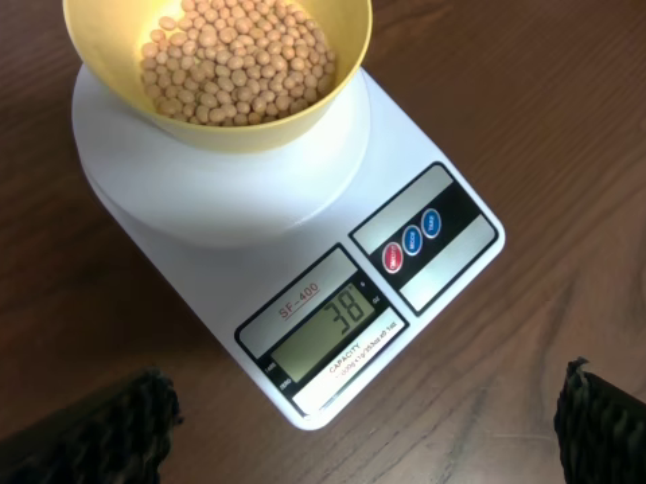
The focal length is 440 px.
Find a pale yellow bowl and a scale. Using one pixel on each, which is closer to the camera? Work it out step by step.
Pale yellow bowl: pixel (112, 26), depth ≈ 18.3 cm
Scale: pixel (318, 239), depth ≈ 21.7 cm
Comparison: 18.3 < 21.7
Closer to the camera: pale yellow bowl
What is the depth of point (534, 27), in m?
0.307
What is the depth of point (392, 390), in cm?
22.5
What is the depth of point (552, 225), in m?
0.266
